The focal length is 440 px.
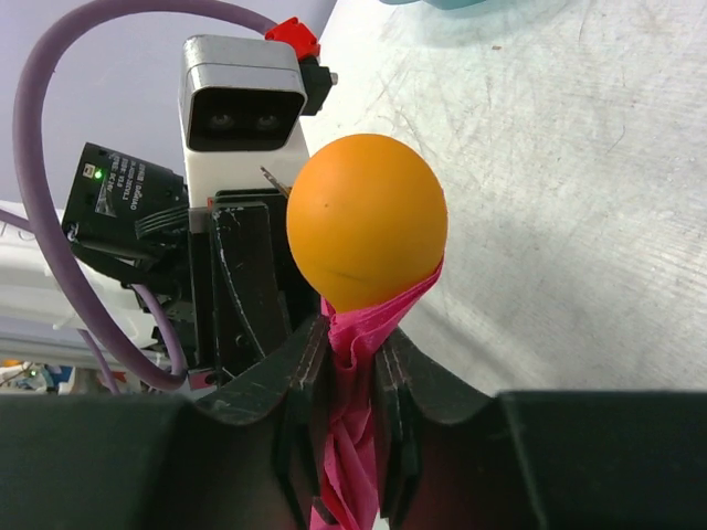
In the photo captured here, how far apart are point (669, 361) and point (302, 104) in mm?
223

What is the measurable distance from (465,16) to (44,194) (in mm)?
424

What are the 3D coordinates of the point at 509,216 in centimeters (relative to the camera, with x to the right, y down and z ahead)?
(11.8, -3.5, 32.4)

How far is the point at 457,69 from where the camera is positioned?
413 millimetres

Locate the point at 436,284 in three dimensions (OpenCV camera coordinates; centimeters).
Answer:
(7.1, 1.7, 36.3)

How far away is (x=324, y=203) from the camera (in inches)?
4.42

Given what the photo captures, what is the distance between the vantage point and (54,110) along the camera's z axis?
594 millimetres

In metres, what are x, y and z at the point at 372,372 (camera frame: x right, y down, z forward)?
(0.006, 0.030, 0.118)

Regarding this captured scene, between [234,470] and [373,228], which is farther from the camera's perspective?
[373,228]

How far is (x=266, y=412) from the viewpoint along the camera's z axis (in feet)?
0.213

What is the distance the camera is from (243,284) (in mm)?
169

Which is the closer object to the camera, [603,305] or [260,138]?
[260,138]

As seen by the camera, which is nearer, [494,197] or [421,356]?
[421,356]

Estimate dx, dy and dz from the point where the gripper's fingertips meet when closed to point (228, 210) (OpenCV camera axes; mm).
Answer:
(-44, -39, 18)

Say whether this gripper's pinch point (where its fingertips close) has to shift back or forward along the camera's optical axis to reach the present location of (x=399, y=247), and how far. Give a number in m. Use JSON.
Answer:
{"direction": "back", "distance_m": 0.035}

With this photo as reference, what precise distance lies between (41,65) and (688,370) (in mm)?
299

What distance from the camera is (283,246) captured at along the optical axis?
0.190 m

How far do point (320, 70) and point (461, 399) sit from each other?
14.6 centimetres

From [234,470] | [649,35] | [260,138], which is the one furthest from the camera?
[649,35]

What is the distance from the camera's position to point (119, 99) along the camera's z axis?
24.61 inches

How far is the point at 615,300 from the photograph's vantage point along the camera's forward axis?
25.1 cm

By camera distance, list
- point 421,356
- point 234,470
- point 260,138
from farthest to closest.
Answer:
point 260,138 > point 421,356 > point 234,470

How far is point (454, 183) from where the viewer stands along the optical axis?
14.86 inches

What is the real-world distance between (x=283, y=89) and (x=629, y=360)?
0.747ft

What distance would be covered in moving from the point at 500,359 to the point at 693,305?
0.116m

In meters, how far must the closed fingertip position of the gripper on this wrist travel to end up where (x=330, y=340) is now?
0.028

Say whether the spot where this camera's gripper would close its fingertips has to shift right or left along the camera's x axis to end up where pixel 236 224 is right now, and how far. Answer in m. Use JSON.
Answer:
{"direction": "left", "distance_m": 0.041}
